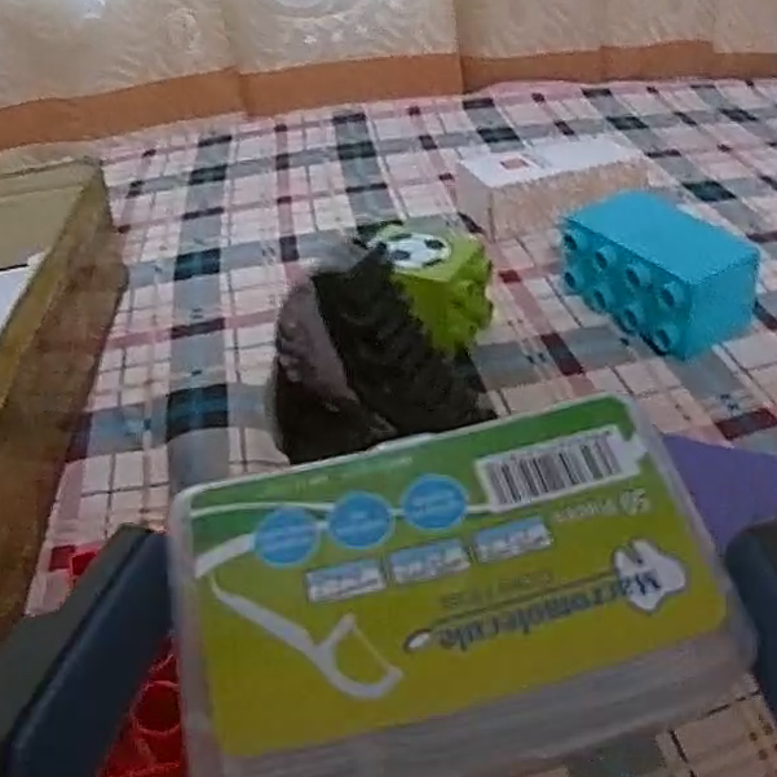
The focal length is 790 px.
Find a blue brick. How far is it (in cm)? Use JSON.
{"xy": [666, 274], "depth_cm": 25.7}
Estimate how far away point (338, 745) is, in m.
0.089
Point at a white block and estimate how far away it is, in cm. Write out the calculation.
Location: (508, 193)
Opposite edges: (457, 201), (646, 167)
Span in the image = √((646 − 457)² + (201 − 167)²) = 192 px
Real span ≈ 8.8 cm
Distance = focal length × real span / span in the image = 790 × 8.8 / 192 = 36.2 cm
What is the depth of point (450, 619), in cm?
10.0
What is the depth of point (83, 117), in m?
0.479
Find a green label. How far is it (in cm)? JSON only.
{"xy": [429, 578], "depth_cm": 10.4}
